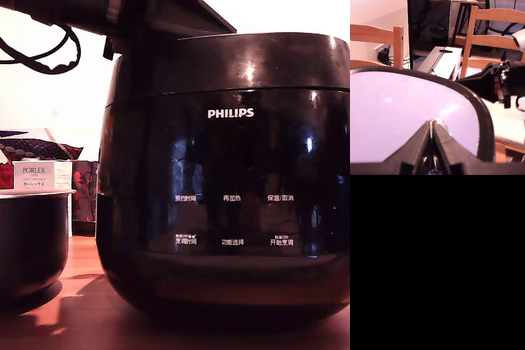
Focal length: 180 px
**am i right that point x=434, y=130 is further from camera than point x=492, y=99
(A) Yes
(B) No**
(B)

**Point x=443, y=140 from point x=475, y=88, distance?
(A) 13 inches
(B) 7 inches**
(A)

**depth from camera for point x=475, y=88
(A) 9 inches
(B) 16 inches**
(B)

**please estimate depth for point x=424, y=138
Use inches. Round it.**
4 inches

**camera to point x=510, y=88 distance pls
(A) 30 inches
(B) 59 inches
(C) 15 inches
(D) 8 inches**
(C)

